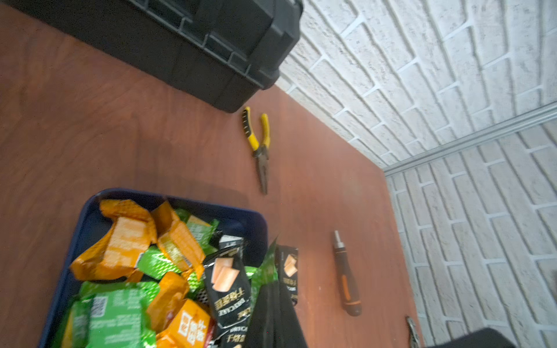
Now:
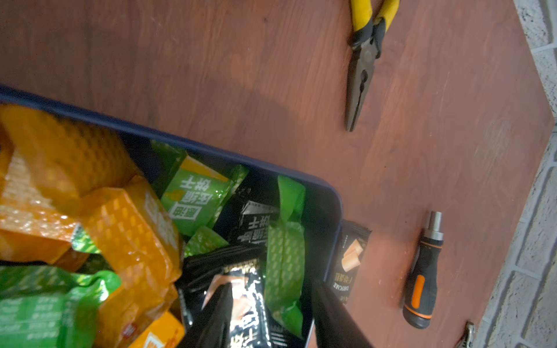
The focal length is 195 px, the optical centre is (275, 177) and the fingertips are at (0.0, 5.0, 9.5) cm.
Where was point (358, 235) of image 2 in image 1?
[290, 252]
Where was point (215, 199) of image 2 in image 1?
[205, 236]
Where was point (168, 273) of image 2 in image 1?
[199, 257]
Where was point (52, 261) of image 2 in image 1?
[129, 276]
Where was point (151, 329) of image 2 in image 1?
[183, 308]
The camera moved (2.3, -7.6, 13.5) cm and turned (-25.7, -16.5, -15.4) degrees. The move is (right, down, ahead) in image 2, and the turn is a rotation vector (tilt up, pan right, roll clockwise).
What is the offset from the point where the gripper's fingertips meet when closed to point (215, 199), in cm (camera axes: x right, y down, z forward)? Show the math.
In image 1: (205, 236)
Lens distortion: small, but non-square pixels can throw off triangulation
Estimated depth ≈ 12.3 cm
Right of the camera = (x - centre x) · depth / focal length = (215 - 275) · 12.3 / 195 = -3.8 cm
Down from the camera = (y - centre y) · depth / focal length = (199 - 177) · 12.3 / 195 = 1.4 cm
From the fingertips = (right, down, depth) - fingertips = (-3.8, 1.4, 12.3) - (0.0, 5.0, 9.5) = (-3.8, -3.6, 2.8) cm
Would the fingertips close on that exact spot? no
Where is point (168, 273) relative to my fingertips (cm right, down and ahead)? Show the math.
In image 1: (199, 257)
Lens distortion: small
Without the rotation = (199, 257) rotated by (25.7, 16.5, 15.4) degrees = (256, 151)
Shift in y = 151 - 273 = -122 px
Pixels from centre = 151 - 177 = -26 px
Depth = (focal length · move down - pixels from centre · move ahead) / shift = (195 · (-7.6) - (-26) · 13.5) / (-122) = (-1482 - (-351)) / (-122) = -1131 / (-122) = 9.3 cm
Right of the camera ≈ -5.1 cm
Down from the camera ≈ 4.3 cm
From the fingertips = (right, down, depth) - fingertips = (-5.1, 4.3, 9.3) - (0.0, 5.0, 9.5) = (-5.1, -0.7, -0.2) cm
Would the fingertips close on that exact spot? no
